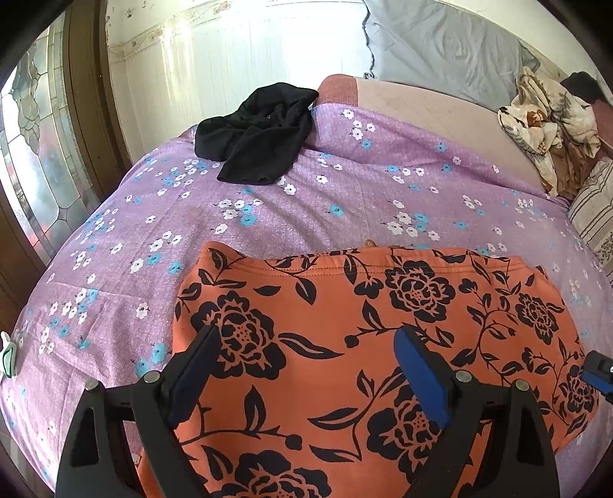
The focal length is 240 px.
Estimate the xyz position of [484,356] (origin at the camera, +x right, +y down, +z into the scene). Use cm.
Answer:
(15.4, 8.0, 14.7)

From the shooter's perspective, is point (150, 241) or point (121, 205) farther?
point (121, 205)

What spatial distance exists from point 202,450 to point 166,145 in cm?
76.2

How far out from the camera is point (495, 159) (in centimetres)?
40.0

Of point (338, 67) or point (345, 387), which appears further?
point (338, 67)

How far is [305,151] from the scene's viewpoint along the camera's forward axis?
45.8cm

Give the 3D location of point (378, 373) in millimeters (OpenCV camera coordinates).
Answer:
(52, 80, 151)

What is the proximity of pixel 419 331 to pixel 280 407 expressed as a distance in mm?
125

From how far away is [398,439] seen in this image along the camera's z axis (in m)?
0.109

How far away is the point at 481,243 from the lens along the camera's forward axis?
29.1cm

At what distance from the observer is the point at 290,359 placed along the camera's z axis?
16.4 centimetres

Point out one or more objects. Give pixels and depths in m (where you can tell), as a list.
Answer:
- crumpled black garment [257, 130]: 0.415 m
- grey cloth [441, 42]
- striped pillow [594, 207]

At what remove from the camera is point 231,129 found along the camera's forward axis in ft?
1.323

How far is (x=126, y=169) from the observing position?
2.478ft

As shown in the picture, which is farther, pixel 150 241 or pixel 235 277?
pixel 150 241

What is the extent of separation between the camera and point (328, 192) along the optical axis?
0.370 m

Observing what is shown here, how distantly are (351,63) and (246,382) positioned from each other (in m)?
0.845

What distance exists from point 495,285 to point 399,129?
0.383 metres
